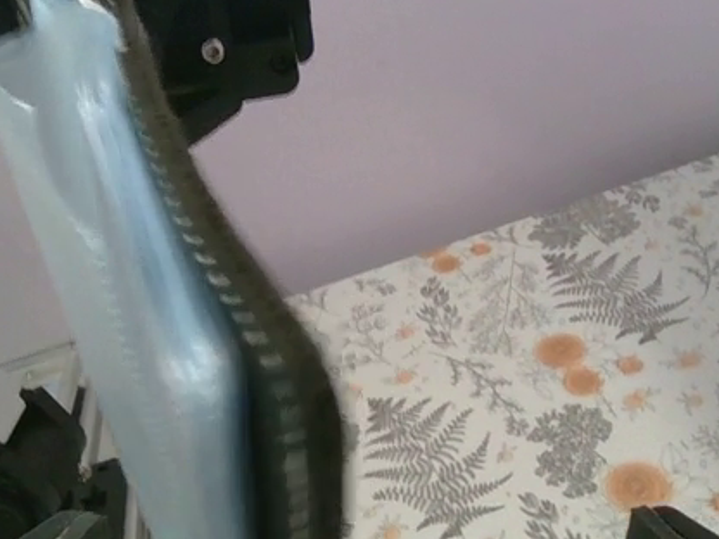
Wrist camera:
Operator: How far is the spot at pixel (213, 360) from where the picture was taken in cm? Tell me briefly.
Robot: Estimated at 7.3 cm.
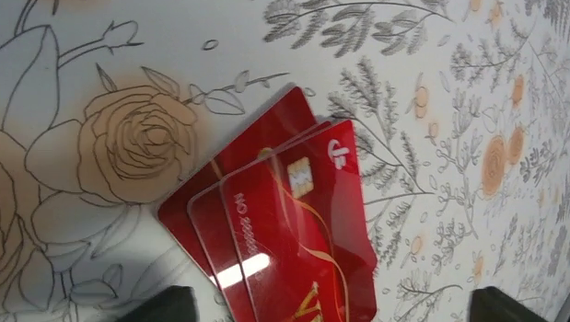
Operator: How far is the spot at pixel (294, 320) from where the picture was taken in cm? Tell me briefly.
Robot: Estimated at 12.8 cm.
